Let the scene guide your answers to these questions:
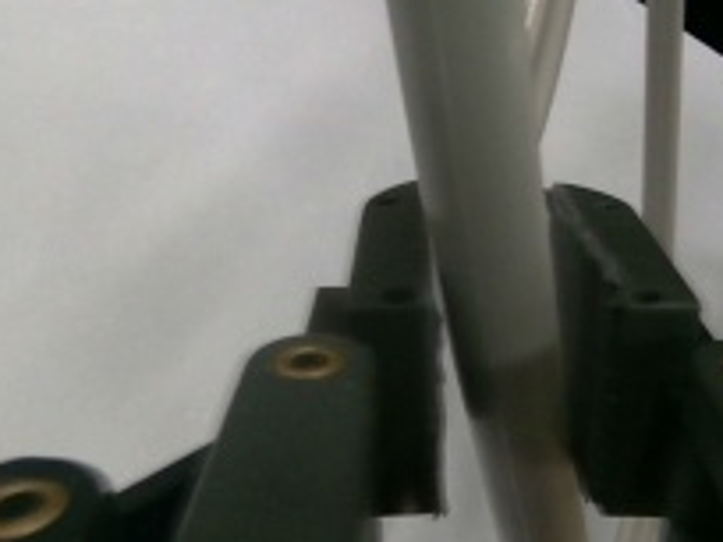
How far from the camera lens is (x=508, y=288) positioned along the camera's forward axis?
0.090 metres

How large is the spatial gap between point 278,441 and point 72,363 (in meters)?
0.171

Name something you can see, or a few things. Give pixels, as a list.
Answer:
- hanger bar (487, 232)

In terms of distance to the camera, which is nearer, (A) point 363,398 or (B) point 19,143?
(A) point 363,398

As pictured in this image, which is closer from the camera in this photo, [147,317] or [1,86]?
[147,317]

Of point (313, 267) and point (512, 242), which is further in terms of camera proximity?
point (313, 267)

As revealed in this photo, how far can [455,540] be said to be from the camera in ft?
0.725

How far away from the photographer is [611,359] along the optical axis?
0.083 m

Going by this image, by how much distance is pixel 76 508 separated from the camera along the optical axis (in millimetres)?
64

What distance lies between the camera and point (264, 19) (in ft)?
1.114

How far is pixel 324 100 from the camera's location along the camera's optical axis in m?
0.320

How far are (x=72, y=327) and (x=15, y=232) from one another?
3.7cm

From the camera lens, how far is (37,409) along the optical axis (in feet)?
0.697

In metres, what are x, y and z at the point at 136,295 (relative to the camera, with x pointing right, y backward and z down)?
(-0.067, -0.242, 0.008)

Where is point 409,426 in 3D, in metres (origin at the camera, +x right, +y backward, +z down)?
(0.006, -0.089, 0.018)

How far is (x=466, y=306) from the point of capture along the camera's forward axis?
92mm

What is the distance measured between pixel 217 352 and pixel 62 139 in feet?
0.304

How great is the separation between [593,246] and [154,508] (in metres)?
0.059
